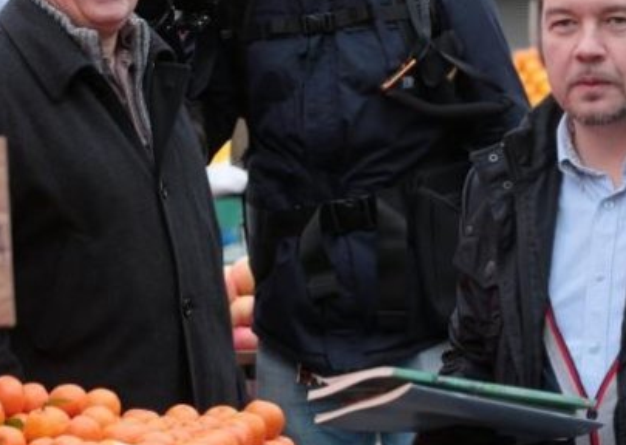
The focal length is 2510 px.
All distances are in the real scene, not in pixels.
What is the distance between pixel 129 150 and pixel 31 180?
0.71 ft

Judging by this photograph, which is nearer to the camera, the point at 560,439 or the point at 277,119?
the point at 560,439

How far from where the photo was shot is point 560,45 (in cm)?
378

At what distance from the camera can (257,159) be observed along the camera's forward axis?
18.8 ft

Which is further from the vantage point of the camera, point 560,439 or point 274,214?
point 274,214

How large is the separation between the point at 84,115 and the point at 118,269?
1.02 ft

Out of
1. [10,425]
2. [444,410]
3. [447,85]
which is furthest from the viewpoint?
[447,85]

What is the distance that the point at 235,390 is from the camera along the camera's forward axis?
526cm

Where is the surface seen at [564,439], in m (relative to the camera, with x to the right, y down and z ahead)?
(0.38, 0.33, 3.83)

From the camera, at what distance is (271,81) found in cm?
562

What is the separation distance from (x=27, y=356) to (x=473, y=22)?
1356mm

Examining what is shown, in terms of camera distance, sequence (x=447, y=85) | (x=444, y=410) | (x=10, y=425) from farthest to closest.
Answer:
(x=447, y=85) > (x=10, y=425) > (x=444, y=410)

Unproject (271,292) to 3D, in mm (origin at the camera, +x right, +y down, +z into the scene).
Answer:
(-94, 159, 5698)

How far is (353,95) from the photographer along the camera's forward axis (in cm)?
553

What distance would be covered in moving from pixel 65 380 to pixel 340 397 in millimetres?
1395

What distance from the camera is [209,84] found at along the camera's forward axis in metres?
5.68

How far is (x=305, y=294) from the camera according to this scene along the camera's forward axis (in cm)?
561

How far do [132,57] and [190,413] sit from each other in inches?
32.0

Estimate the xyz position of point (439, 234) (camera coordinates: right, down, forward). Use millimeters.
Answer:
(280, 26, 5544)

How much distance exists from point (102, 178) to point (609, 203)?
51.4 inches

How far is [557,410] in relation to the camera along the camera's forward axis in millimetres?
3582

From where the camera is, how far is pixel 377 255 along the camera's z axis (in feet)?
18.2

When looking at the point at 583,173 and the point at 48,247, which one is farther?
the point at 48,247
